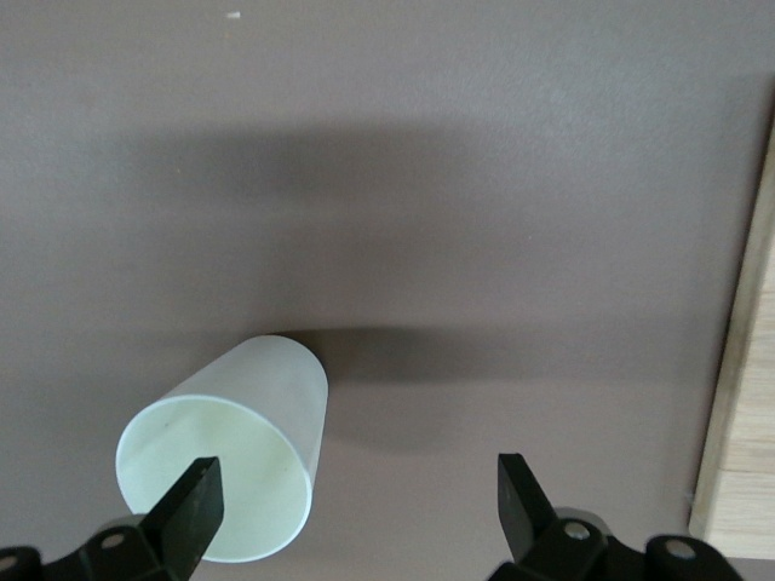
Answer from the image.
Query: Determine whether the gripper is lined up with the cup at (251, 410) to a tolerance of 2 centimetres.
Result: no
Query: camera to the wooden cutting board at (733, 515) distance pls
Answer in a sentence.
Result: The distance from the camera to the wooden cutting board comes out to 23.7 centimetres.
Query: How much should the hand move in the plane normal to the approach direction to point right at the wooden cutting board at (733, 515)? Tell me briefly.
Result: Shift 18.7 centimetres to the right and 6.2 centimetres down.
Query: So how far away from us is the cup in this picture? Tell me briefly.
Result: The cup lies at roughly 16.4 centimetres from the camera.
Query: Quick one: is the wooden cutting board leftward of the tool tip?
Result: no
